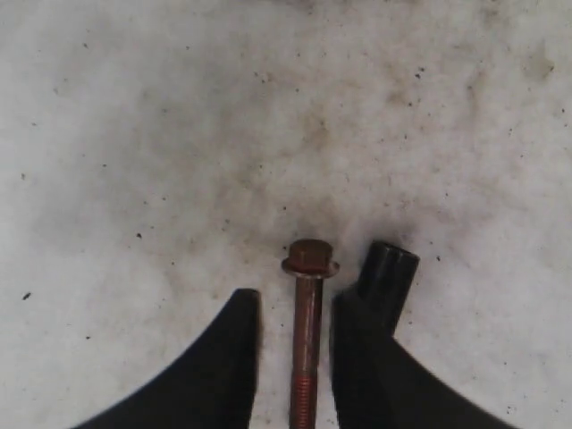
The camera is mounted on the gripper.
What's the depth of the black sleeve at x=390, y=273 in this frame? ~15.5 centimeters
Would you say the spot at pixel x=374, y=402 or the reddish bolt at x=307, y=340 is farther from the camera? the reddish bolt at x=307, y=340
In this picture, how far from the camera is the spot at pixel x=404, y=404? ~6.7 centimeters
